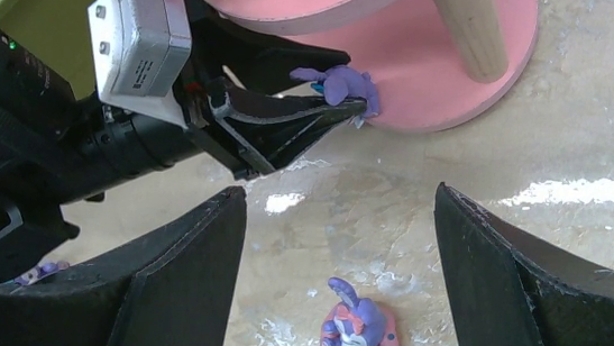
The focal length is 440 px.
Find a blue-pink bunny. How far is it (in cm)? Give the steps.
Location: (359, 337)
Edges: (322, 329), (399, 340)
Span in pixels = sqrt((399 - 322)^2 + (340 - 329)^2) = 78 px
True span ≈ 5.5 cm
Depth = focal length * true span / span in pixels = 440 * 5.5 / 78 = 31.0 cm
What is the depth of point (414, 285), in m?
0.330
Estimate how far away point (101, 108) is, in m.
0.255
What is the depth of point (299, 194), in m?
0.394
